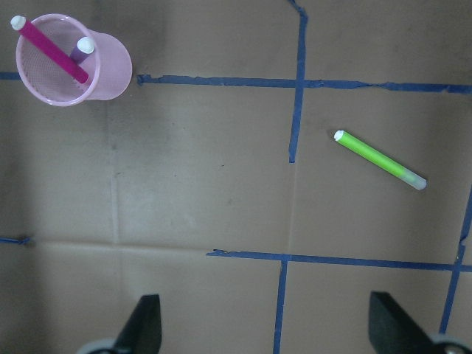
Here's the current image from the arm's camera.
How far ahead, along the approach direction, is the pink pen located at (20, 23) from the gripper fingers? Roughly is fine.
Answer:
18 cm
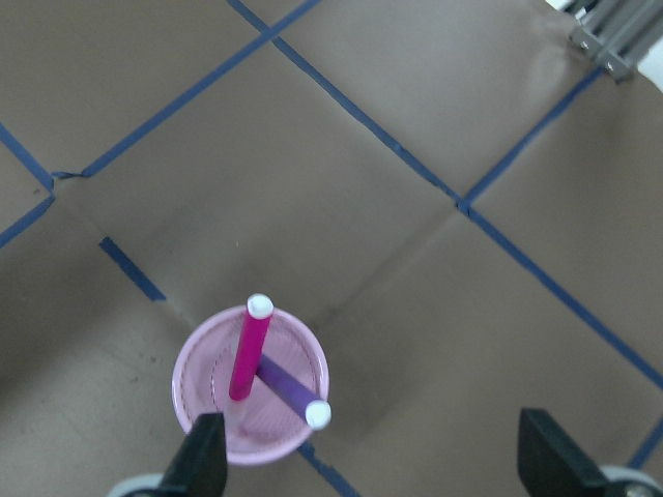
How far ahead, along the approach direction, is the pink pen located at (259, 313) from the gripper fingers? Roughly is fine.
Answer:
11 cm
